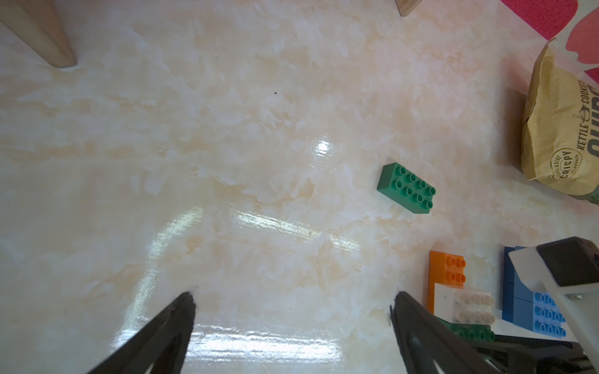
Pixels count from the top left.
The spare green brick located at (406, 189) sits 23.4 centimeters from the camera.
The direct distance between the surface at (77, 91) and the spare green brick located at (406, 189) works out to 30.8 centimeters.
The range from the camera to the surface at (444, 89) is 31.0 centimeters.
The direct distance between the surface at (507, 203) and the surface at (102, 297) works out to 50.8 centimeters.
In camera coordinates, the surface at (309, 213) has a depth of 21.3 centimeters.
